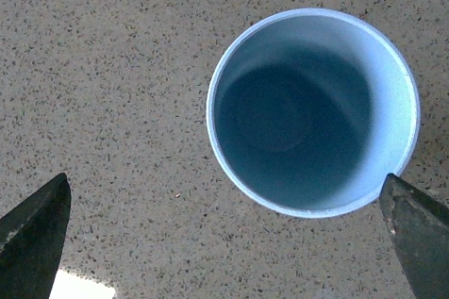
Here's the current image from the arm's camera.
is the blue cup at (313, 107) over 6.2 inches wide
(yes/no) no
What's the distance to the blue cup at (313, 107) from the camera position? 23.5 centimetres
